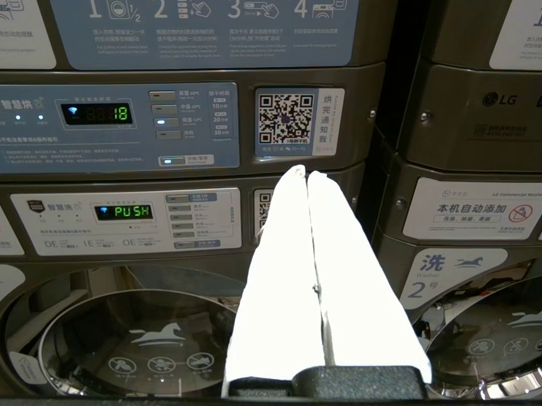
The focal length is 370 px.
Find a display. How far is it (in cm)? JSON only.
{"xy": [97, 113], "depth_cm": 38.4}
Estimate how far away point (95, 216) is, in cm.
46.5
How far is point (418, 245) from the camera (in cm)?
55.7
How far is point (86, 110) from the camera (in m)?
0.38
